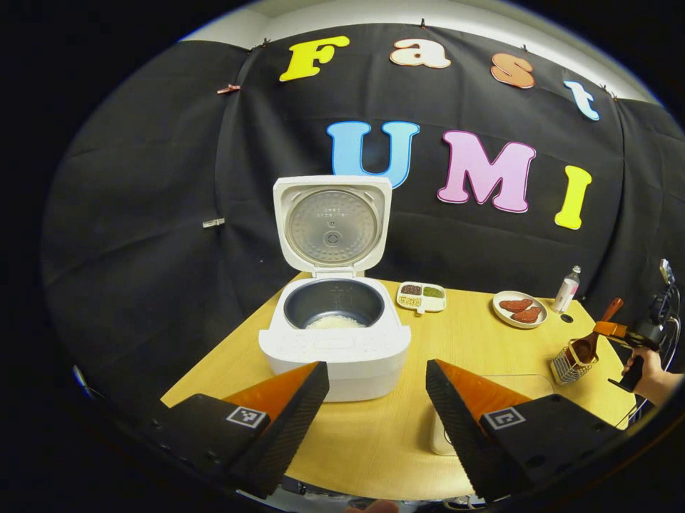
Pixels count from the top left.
Is the surface at (407, 165) less than 46cm from the camera?
Answer:
No
I need to know if the surface at (459, 313) is closer than 40cm to the camera.
Answer:
No
What distance separates the surface at (494, 378) from the camera?
Answer:
33.6cm
I want to know how far the surface at (209, 147) is from the camera.
Answer:
74.3cm
Is the surface at (389, 346) or is the surface at (273, 231) the farther one from the camera?
Answer:
The surface at (273, 231)
please estimate depth for the surface at (474, 135)
Answer:
57.6cm
